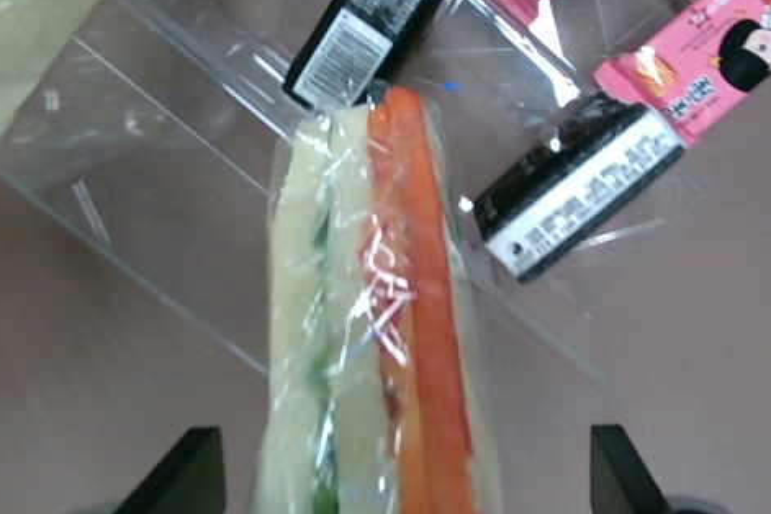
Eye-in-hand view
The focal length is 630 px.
[INFO] shift to point the gripper at the black packets @ (377, 4): left by 0.015 m, up by 0.114 m
[INFO] the sandwich @ (372, 380) alignment move from the tool axis: left by 0.009 m, up by 0.016 m
[INFO] the black packets @ (377, 4) along-axis offset from fingertips: 0.063 m
